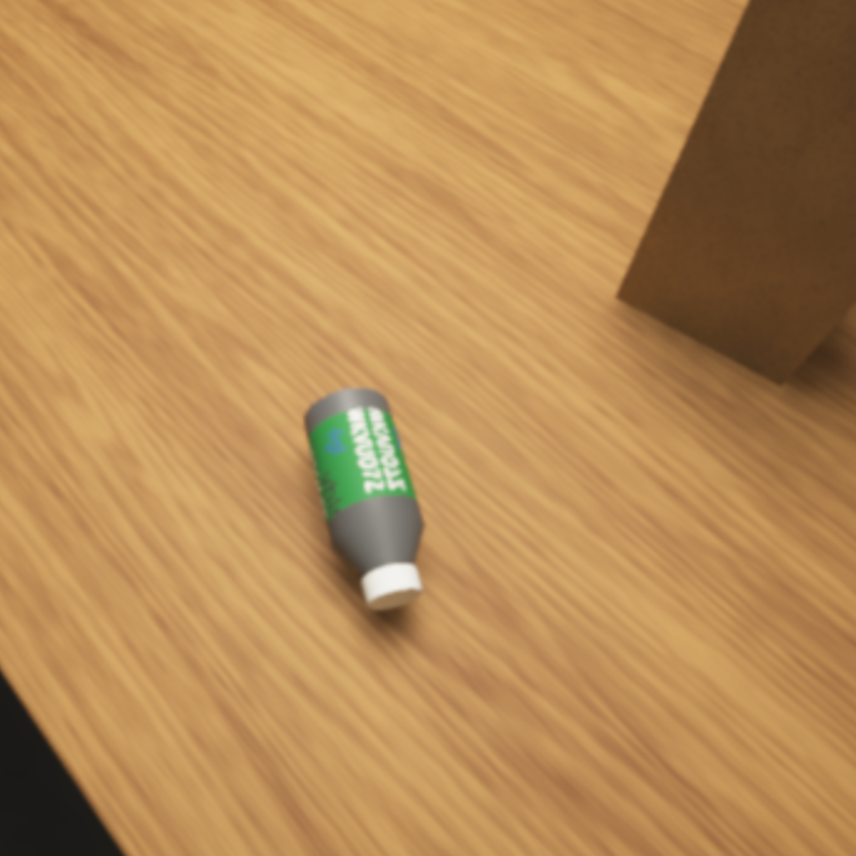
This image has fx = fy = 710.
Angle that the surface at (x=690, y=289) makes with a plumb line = 0 degrees
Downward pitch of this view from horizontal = 58 degrees
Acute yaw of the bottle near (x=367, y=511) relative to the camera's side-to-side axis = 74 degrees
